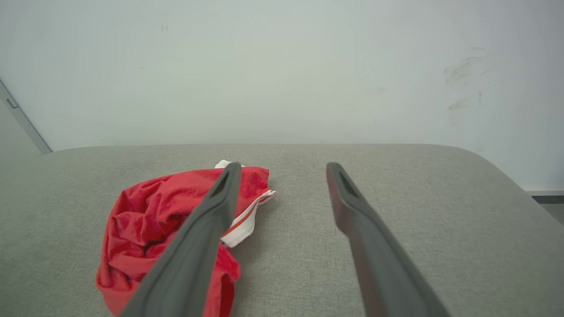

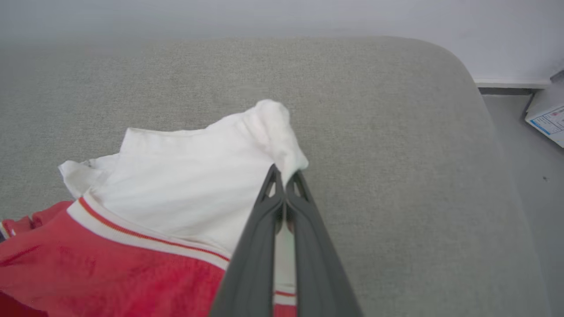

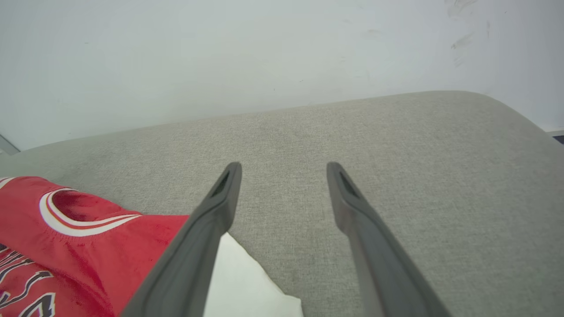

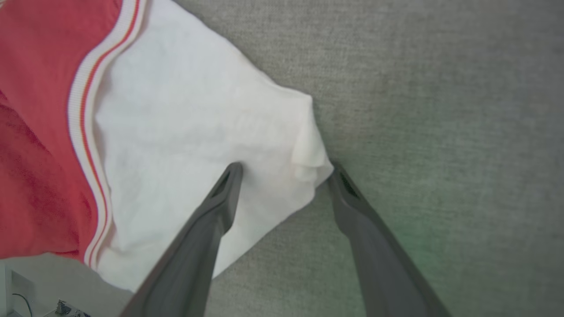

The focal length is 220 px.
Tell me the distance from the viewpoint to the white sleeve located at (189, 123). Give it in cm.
10.3 centimeters.
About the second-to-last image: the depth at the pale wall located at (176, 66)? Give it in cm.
51.6 centimeters.
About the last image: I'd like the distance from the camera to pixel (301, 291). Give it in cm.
10.7 centimeters.
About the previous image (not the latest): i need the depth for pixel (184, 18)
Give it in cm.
45.1 centimeters.
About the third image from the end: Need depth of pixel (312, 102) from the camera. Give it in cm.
25.2 centimeters.
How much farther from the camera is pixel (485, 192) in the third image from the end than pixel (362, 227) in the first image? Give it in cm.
15.0 centimeters.
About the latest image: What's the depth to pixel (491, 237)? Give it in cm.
8.3 centimeters.
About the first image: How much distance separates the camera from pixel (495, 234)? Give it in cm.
25.5 centimeters.
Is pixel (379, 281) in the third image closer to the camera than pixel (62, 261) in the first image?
Yes.
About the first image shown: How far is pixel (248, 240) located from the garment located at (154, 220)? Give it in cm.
10.8 centimeters.
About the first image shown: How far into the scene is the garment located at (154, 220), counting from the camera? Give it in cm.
21.3 centimeters.
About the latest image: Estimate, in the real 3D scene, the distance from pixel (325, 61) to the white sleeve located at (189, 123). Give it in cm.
6.9 centimeters.
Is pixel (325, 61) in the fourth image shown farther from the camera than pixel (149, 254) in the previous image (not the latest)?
No.
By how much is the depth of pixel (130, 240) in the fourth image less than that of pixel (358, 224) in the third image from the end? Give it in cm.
8.1 centimeters.
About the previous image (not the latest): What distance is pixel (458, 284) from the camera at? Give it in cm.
15.5 centimeters.
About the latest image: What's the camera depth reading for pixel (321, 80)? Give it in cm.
9.1 centimeters.
